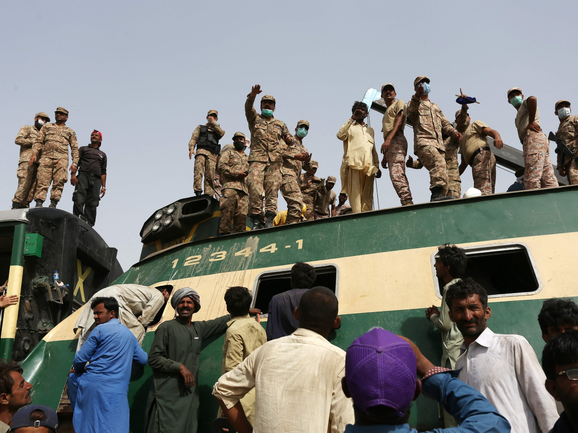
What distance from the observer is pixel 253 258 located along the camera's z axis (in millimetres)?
6116

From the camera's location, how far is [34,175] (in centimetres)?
1017

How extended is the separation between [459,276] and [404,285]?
81 centimetres

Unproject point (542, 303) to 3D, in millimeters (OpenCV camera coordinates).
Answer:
(2032, 701, 4553)

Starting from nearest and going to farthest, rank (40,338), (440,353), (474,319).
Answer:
1. (474,319)
2. (440,353)
3. (40,338)

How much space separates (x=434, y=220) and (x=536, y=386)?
267cm

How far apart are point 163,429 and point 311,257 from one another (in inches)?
87.5

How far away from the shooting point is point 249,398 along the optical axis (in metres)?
4.04

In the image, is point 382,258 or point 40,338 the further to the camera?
point 40,338

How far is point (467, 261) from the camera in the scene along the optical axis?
15.6 ft

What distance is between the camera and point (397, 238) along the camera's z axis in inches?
218

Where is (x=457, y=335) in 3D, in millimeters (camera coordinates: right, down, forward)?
(1248, 881, 4191)

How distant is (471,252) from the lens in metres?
5.13

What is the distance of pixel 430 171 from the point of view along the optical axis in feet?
25.0

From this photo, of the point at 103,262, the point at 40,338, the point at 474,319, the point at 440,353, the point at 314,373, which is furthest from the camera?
the point at 103,262

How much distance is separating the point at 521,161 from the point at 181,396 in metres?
10.1

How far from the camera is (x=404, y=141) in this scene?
25.9 ft

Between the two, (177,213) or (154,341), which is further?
(177,213)

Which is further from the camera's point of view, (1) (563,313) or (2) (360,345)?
(1) (563,313)

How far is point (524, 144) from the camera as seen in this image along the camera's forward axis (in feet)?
25.0

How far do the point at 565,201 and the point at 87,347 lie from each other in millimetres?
4398

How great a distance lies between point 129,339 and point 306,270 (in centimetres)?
161

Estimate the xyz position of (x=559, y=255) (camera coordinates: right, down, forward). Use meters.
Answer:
(2.30, 0.33, 4.84)
